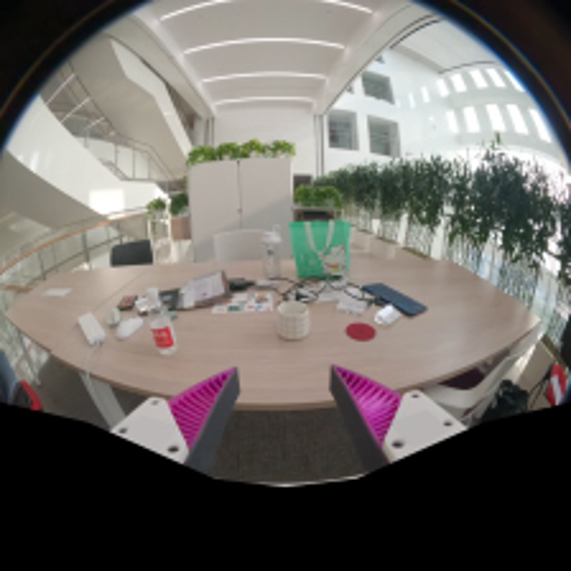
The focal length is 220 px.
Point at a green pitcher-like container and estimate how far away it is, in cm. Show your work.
Location: (317, 245)
Edges: (294, 249), (347, 249)
Apparent span = 347 − 294 = 53 px
True span ≈ 22.5 cm
Depth = focal length × true span ÷ apparent span = 220 × 22.5 ÷ 53 = 93.4 cm
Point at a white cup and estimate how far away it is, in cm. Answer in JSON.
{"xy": [294, 319], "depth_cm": 55.4}
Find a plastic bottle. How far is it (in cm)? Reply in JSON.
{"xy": [161, 335], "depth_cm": 47.1}
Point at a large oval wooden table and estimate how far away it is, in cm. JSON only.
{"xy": [256, 353], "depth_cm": 52.4}
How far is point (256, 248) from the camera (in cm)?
137.2
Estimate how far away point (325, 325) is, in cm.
63.8
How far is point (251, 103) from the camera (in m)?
5.82
